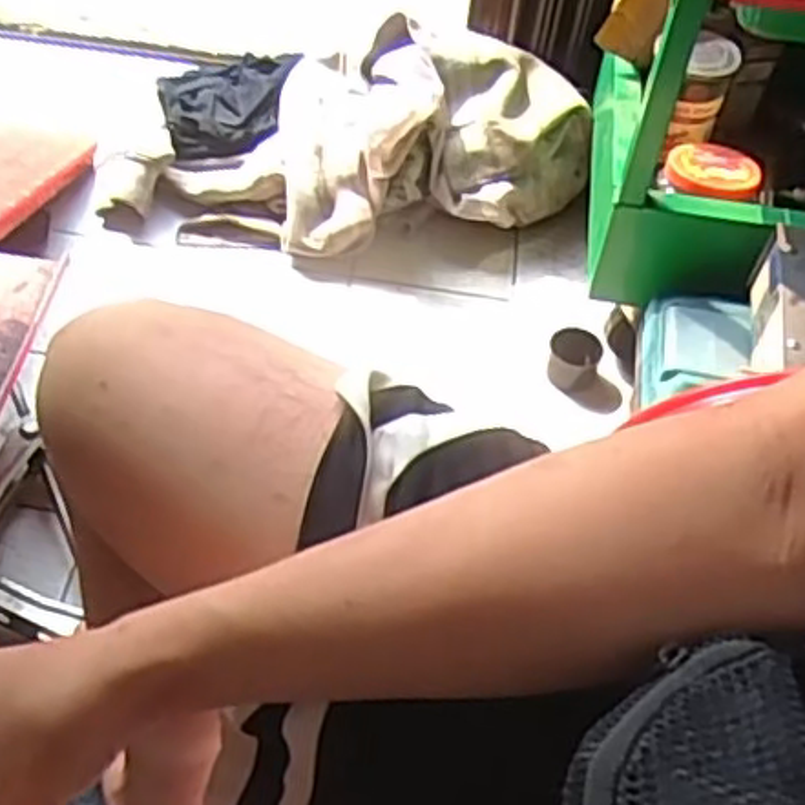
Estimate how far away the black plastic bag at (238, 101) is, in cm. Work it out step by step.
Edge pixels: (156, 94), (302, 55)
True size ≈ 20.2 cm
Size in the image = √((302 − 156)² + (94 − 55)²) = 151 px
Focal length ≈ 1050 px
Distance from the camera = focal length × true size / size in the image = 1050 × 20.2 / 151 = 140.5 cm
